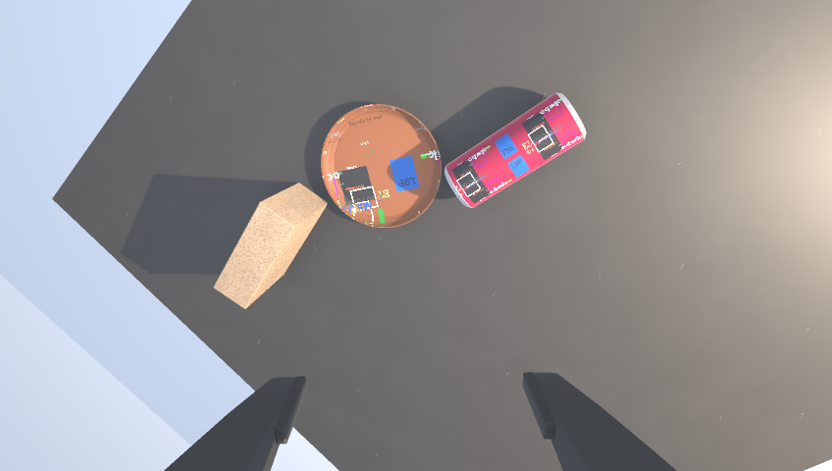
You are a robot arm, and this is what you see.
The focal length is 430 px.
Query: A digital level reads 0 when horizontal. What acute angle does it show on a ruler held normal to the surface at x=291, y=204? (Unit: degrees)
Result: 0°.
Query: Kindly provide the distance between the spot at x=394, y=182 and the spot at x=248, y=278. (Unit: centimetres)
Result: 19 cm.
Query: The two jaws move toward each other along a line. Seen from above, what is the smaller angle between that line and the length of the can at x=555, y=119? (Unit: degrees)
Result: 34°.
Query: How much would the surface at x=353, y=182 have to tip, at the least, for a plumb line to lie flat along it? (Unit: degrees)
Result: 90°.
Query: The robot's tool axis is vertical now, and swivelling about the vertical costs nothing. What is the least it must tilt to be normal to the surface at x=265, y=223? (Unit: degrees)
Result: 0°.
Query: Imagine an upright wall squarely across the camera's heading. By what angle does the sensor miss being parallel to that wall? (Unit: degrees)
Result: 69°.
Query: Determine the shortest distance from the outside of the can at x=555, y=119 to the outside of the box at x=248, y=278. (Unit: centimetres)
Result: 15 cm.
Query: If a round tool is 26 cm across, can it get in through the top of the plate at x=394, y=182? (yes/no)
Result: No.
